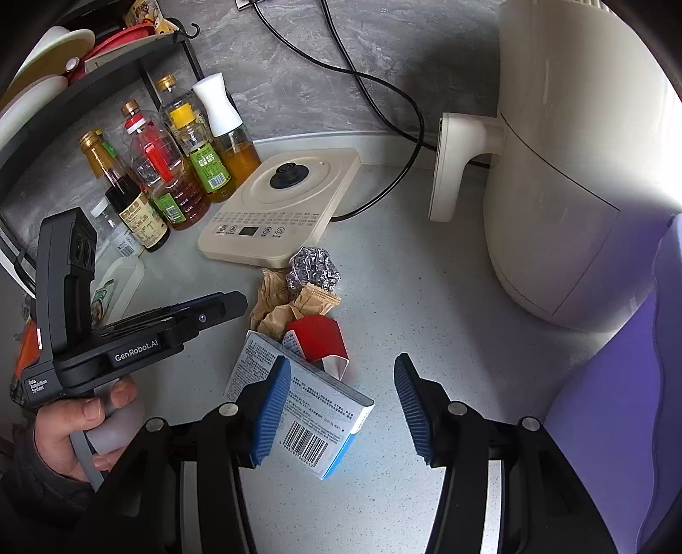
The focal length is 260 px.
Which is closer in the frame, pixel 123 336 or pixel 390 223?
pixel 123 336

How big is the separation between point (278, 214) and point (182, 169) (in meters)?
0.21

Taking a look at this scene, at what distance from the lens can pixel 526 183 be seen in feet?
0.43

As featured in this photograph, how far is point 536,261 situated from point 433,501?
188 mm

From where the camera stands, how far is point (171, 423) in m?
0.20

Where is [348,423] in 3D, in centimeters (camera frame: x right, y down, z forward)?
(0.5, 7.9, 14.4)

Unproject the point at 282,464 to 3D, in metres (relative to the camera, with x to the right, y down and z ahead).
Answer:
(-0.045, 0.134, 0.168)

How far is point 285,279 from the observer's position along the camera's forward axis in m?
0.24

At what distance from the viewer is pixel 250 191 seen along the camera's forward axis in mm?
342

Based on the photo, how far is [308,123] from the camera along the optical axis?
350 millimetres

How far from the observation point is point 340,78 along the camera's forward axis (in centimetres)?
27.0

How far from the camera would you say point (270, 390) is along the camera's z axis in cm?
8.9

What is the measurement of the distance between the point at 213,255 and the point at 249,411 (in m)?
0.26

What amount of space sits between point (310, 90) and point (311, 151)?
103 mm

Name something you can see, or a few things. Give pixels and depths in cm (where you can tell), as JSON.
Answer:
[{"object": "cream air fryer", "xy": [567, 171]}, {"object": "white box", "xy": [299, 405], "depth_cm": 15.8}, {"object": "black dish rack", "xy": [85, 81]}]

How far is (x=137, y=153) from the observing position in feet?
0.87

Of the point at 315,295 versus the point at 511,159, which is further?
the point at 315,295

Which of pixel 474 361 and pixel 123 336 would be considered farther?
pixel 474 361
